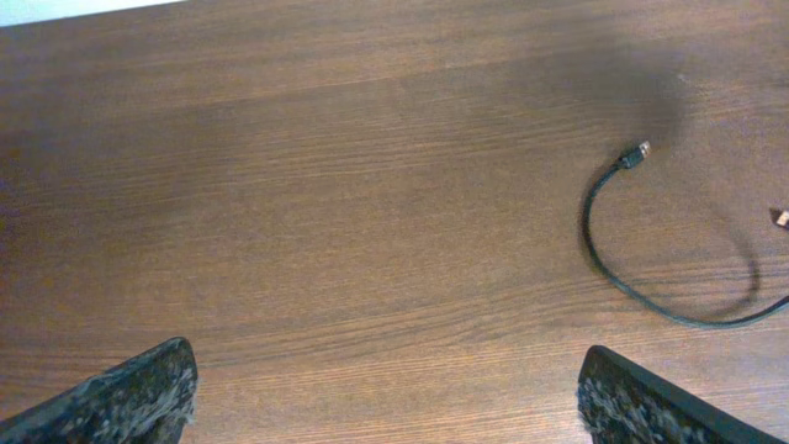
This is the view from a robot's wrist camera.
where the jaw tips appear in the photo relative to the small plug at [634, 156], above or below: Below.
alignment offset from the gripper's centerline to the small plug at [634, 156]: Right: 0.23 m, down: 0.04 m.
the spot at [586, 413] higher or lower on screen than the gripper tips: Lower.
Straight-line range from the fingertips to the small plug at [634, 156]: 0.37 m.
